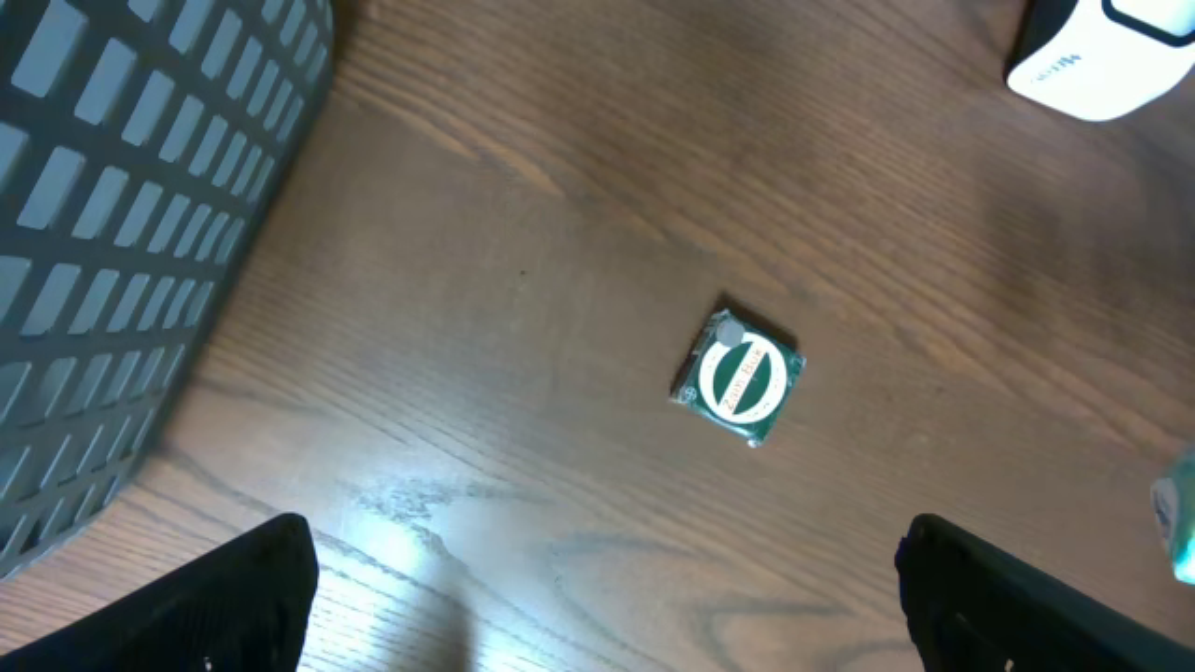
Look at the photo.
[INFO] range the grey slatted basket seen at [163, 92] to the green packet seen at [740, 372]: 12in
